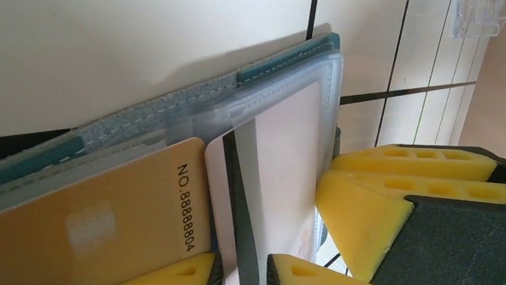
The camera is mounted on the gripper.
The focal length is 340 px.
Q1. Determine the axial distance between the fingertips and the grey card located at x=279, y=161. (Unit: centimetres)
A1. About 2.6 centimetres

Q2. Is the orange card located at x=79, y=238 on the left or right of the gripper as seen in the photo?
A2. Left

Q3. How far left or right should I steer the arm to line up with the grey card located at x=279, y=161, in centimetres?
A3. Right by 1.1 centimetres

